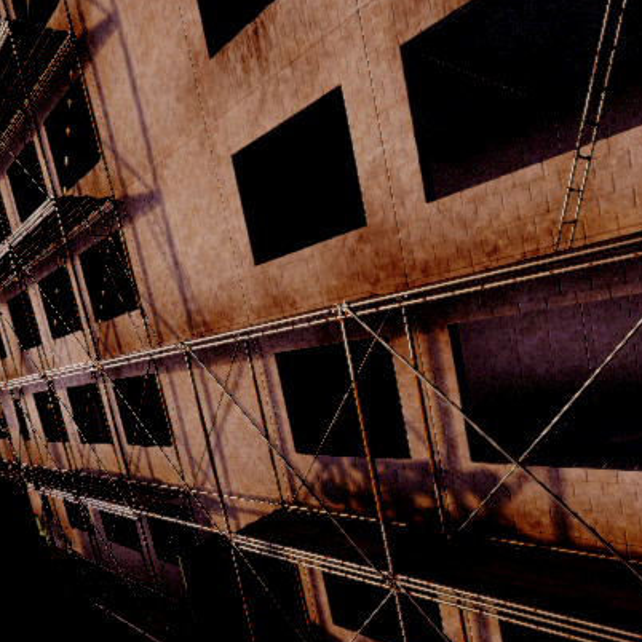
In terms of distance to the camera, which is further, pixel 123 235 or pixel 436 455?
pixel 123 235

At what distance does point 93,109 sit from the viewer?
13.5m

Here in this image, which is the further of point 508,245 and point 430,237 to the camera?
point 430,237

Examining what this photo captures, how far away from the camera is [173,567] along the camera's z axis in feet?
50.2

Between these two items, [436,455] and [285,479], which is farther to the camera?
[285,479]

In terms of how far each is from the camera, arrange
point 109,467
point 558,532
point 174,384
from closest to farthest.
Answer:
point 558,532
point 174,384
point 109,467

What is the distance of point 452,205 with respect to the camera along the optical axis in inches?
302

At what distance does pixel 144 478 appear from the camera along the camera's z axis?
613 inches

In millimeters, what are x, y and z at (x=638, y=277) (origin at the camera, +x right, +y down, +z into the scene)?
(3659, -454, 6270)

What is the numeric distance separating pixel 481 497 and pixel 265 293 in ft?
18.4

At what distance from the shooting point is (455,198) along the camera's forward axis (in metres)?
7.64

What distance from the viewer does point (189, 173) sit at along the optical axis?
1162 cm

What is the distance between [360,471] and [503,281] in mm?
5271

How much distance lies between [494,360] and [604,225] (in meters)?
9.99

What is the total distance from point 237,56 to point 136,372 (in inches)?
345

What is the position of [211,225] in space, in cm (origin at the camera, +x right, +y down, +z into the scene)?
(-240, -198, 1137)

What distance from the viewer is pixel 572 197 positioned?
665 centimetres

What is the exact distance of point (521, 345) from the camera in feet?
50.4

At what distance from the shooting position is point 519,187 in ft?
23.1

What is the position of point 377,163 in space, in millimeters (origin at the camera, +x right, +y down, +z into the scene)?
(853, -2363, 8416)

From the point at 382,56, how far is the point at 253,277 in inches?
178

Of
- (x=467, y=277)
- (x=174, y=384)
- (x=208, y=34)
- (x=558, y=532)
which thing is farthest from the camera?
(x=174, y=384)

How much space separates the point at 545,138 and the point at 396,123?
26.4 feet
